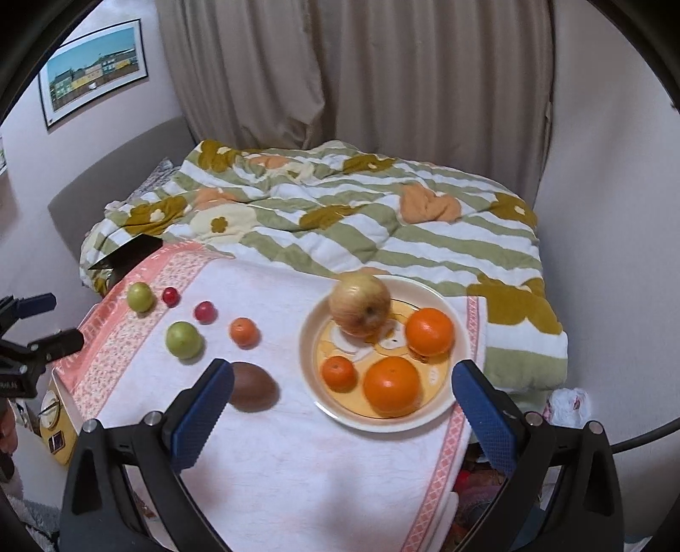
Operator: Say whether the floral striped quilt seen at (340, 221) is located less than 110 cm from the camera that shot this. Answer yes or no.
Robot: yes
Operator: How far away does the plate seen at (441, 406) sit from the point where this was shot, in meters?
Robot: 0.224 m
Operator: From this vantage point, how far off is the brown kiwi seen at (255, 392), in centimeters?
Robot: 25.3 cm
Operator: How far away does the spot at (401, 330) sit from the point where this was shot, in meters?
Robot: 0.322 m
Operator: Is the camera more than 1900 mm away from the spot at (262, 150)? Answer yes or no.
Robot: no
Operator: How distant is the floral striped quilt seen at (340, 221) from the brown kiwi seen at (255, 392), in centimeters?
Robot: 57.5 cm
